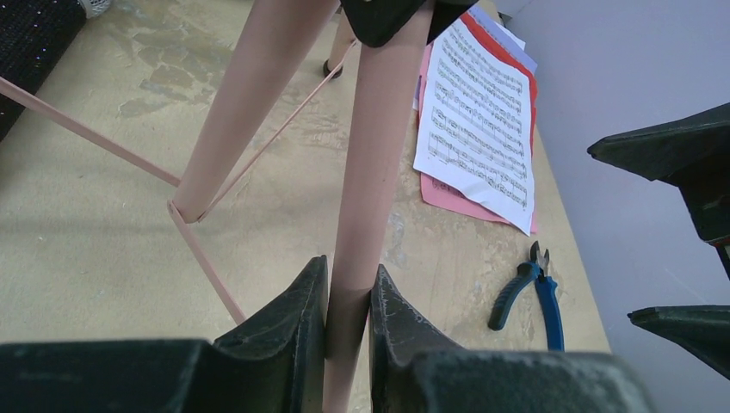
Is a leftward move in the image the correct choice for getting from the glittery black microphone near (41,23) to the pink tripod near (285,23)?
no
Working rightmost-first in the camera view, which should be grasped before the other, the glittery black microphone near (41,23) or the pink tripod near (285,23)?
the pink tripod
